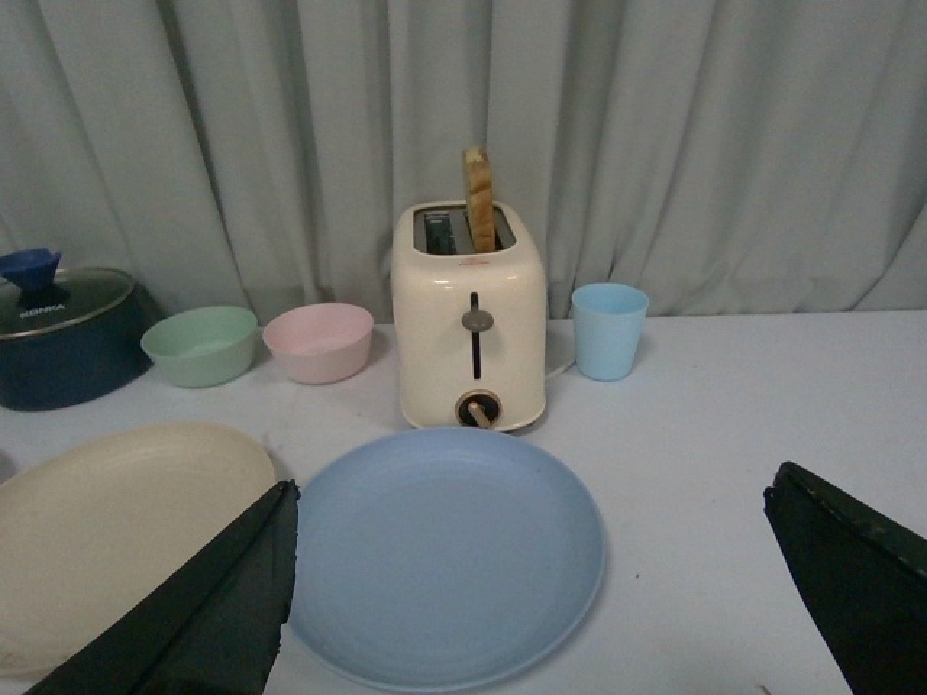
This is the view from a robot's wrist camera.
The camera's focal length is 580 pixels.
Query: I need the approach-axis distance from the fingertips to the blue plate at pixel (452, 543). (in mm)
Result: About 215 mm.
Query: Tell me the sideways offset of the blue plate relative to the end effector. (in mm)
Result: 17 mm to the left, roughly.
